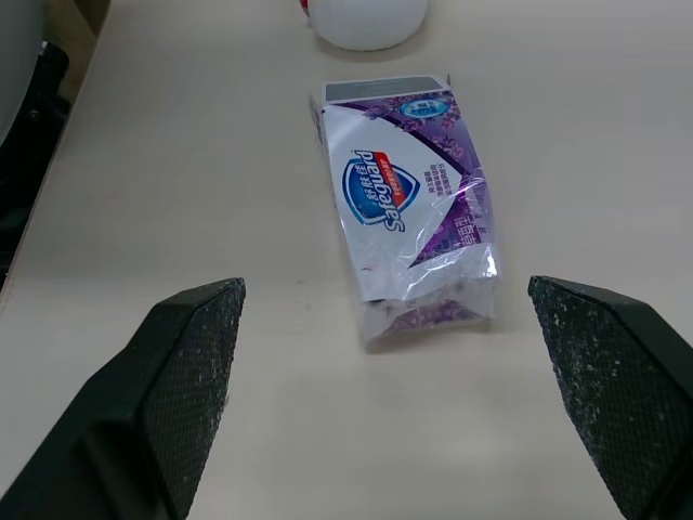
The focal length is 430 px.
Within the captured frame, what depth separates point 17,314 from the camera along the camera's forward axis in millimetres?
179

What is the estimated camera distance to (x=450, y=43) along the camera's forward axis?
9.89 inches

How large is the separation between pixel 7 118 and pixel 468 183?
0.216 meters

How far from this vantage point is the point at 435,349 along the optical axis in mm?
157

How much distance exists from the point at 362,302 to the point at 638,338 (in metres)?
0.089

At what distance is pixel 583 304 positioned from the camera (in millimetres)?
82

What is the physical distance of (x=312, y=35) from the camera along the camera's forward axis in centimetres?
26.5

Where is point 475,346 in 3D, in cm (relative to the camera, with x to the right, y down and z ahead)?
(4.6, 3.1, 15.5)

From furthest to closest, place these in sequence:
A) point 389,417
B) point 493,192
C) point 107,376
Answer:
point 493,192 → point 389,417 → point 107,376

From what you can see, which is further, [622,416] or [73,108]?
[73,108]

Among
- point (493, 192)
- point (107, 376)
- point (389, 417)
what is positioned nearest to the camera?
point (107, 376)

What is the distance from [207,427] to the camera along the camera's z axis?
7.9cm

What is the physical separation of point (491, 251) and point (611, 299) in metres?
0.072

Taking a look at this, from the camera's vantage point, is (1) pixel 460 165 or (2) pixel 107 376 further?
(1) pixel 460 165

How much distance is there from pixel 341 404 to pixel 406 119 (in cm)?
12.1

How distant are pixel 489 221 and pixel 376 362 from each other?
6.6cm

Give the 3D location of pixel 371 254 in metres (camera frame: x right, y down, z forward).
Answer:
(0.008, -0.002, 0.153)

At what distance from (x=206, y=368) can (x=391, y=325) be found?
8.7cm

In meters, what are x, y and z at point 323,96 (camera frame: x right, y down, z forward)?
(-0.012, -0.076, 0.198)

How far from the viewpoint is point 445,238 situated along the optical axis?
154 millimetres

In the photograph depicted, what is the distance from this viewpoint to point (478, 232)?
0.154m

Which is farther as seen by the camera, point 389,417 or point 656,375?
point 389,417

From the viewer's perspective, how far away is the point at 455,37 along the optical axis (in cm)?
25.5
